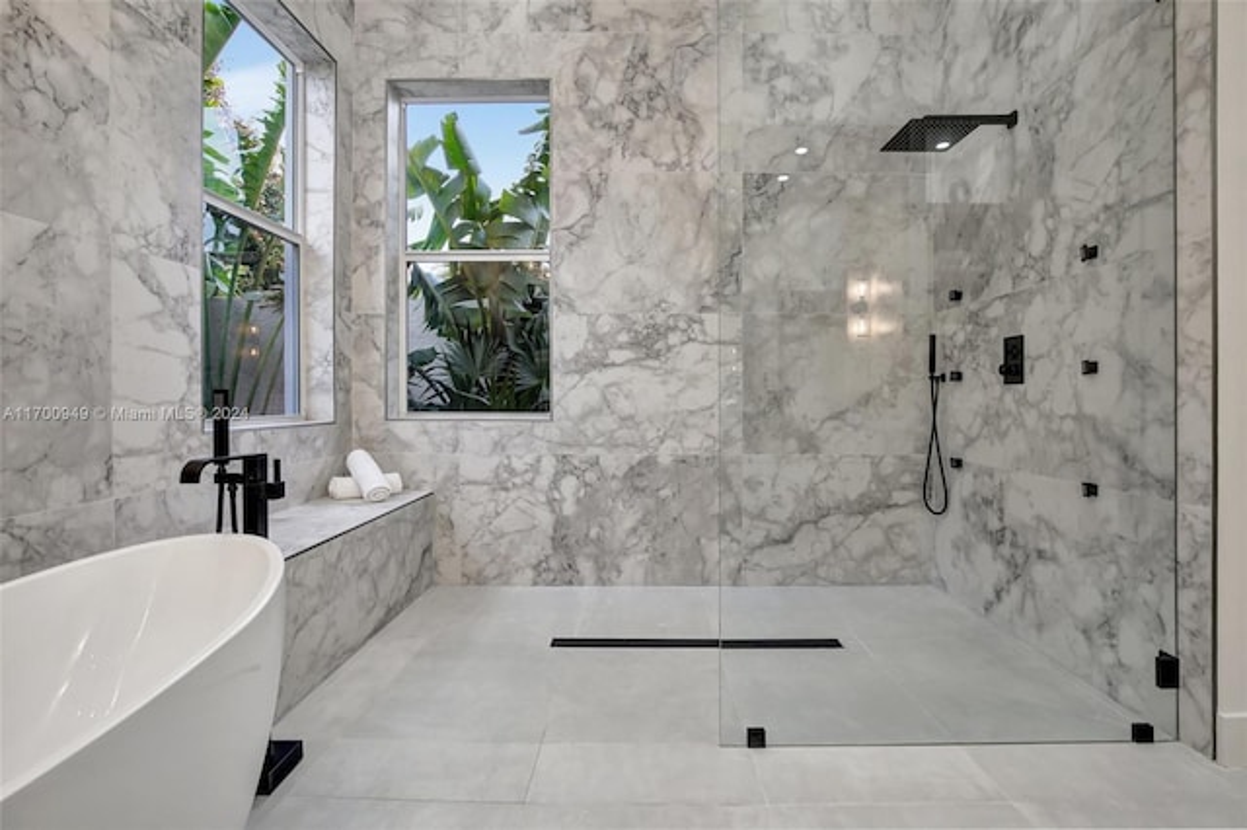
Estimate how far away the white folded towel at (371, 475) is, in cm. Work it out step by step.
Endpoints: (354, 449), (381, 500)
Physical size ~ 27.4 cm
Size in pixels = sqrt((381 - 354)**2 + (500 - 449)**2) = 58 px
Focal length ~ 630 px
Distance from the camera = focal length * physical size / size in pixels = 630 * 27.4 / 58 = 297.6 cm
